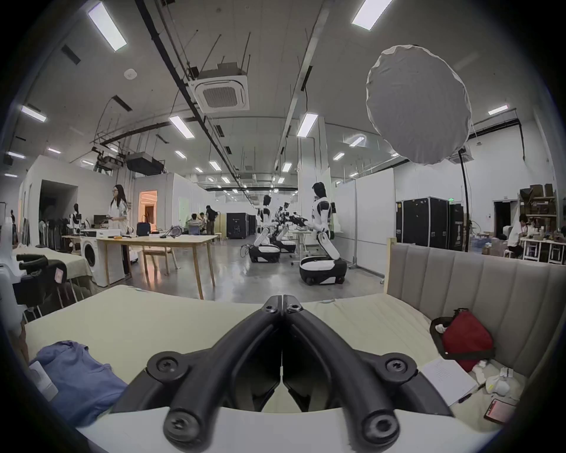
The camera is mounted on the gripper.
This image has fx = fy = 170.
Along the camera's viewing axis, pixel column 335, row 319 is 0.72 metres out.
Relative to the camera, pixel column 218, row 180 sits at a depth of 8.02 metres.
The distance separating pixel column 338, row 260 and pixel column 423, row 206 is roughly 2.60 metres.
The distance from pixel column 261, row 215 to pixel column 335, row 319 is 3.20 metres.
Along the viewing axis, pixel column 168, row 143 lies beyond pixel column 338, row 260 by 4.14 metres.
The distance from the camera to pixel column 423, row 206 is 2.92 metres.
The distance from the camera to pixel column 138, row 267 is 2.59 metres.
The camera sees pixel column 261, row 215 at a depth of 3.75 metres.
